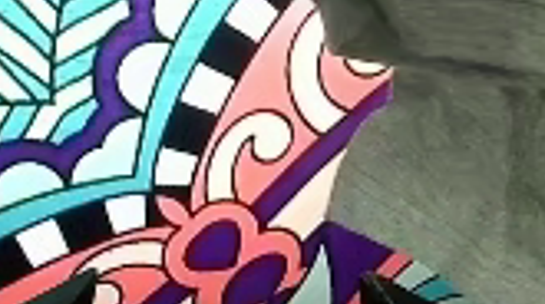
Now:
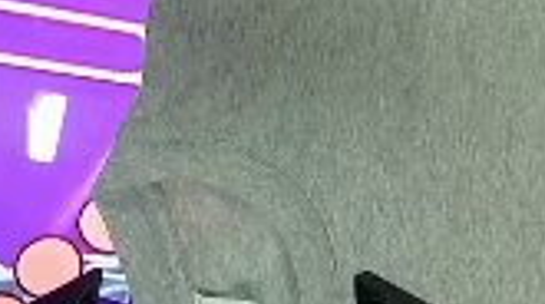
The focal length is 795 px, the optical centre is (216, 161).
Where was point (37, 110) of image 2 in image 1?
out of view
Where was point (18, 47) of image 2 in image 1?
out of view
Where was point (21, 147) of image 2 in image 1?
out of view
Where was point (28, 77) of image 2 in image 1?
out of view
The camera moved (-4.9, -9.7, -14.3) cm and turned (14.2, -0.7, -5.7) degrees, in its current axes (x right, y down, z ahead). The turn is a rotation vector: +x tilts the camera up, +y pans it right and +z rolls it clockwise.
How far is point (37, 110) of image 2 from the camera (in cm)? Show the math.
In image 1: out of view, so can't triangulate
Depth ≈ 36.3 cm
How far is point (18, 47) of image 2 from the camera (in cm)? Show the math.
In image 1: out of view, so can't triangulate
Depth ≈ 35.4 cm
